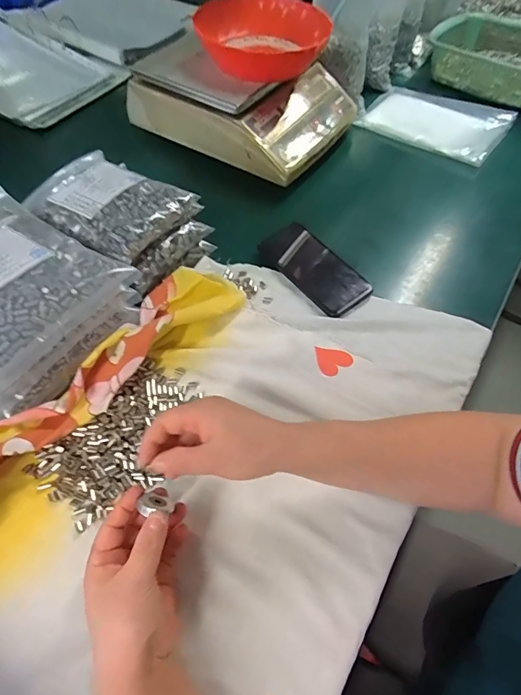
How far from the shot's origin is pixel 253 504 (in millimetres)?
382

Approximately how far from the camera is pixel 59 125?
2.602 feet

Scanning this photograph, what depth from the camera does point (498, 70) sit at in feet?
2.604

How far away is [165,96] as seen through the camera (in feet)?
2.199

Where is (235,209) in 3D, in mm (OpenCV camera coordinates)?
(-45, -255, 781)

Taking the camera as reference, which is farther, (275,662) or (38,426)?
(38,426)

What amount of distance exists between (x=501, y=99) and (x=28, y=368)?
3.239 ft

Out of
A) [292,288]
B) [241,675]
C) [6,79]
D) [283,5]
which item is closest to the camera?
[241,675]

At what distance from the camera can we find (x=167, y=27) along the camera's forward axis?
1069 millimetres

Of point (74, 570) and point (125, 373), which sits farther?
point (125, 373)

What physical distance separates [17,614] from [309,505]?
269mm

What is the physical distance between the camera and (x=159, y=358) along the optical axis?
1.562ft

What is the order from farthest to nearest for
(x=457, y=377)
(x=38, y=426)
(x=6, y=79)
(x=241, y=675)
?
(x=6, y=79) > (x=457, y=377) > (x=38, y=426) > (x=241, y=675)

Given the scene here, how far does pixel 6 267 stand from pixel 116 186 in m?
0.163

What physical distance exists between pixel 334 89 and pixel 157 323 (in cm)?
56.4

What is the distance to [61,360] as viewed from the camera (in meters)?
0.434

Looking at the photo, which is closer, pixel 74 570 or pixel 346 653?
pixel 346 653

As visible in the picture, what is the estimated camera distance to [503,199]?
70.7 centimetres

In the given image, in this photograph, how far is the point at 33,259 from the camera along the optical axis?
1.383ft

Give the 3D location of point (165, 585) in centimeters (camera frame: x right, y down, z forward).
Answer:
(-7.8, 19.8, 31.9)

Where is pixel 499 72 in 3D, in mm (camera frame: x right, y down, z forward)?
(453, -516, 796)

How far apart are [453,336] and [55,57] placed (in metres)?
0.966

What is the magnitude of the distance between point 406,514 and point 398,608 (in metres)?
0.200
